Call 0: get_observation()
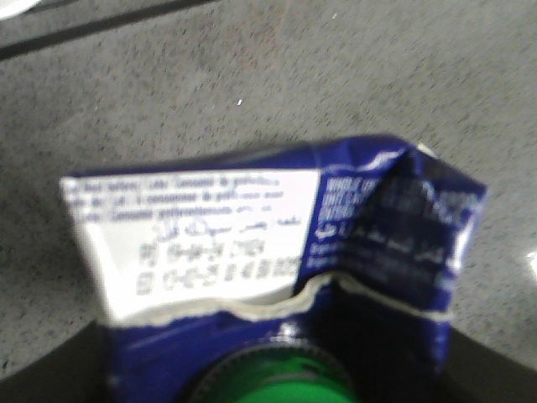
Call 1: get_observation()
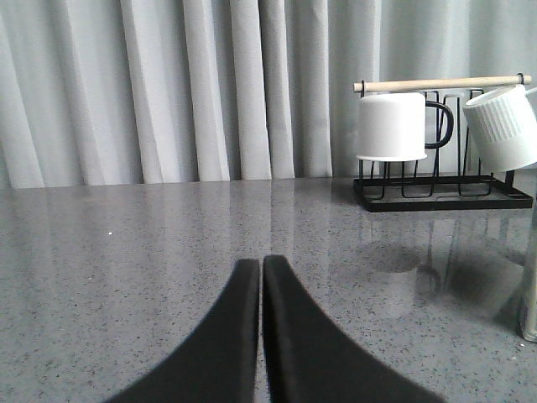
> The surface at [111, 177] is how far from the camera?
That's 796 mm.
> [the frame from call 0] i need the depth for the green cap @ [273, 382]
That's 67 mm.
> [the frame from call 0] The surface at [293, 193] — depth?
It's about 67 mm away.
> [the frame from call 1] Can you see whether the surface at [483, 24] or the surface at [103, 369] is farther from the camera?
the surface at [483, 24]
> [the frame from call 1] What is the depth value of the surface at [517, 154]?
Somewhere near 544 mm.
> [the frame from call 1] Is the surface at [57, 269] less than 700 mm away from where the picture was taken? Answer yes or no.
Yes
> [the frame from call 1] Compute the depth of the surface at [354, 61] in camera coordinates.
It's about 783 mm away.
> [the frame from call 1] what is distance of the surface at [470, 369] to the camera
Somewhere near 285 mm.
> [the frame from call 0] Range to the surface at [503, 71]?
452 mm or so.
